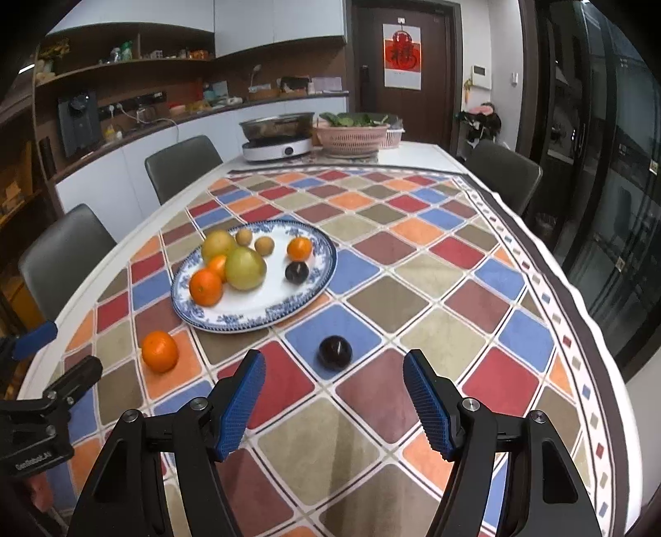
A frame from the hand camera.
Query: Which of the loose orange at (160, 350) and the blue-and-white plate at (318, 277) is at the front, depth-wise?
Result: the loose orange
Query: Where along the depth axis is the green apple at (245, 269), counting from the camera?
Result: 26.0 cm
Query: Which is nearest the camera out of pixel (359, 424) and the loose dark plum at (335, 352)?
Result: pixel (359, 424)
